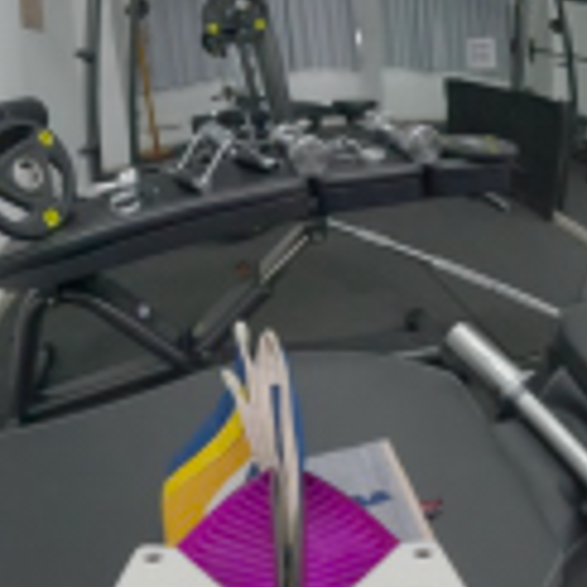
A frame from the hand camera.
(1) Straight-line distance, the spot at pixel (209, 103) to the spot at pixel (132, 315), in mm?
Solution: 3867 millimetres
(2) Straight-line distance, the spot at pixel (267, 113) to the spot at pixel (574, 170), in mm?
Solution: 2813 millimetres
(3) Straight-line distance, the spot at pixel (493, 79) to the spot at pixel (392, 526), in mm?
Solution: 5673 millimetres
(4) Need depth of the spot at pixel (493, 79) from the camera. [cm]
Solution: 443.9 centimetres
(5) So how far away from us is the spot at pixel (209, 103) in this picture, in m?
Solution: 4.130 metres
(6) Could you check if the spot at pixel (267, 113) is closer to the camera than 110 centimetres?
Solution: no
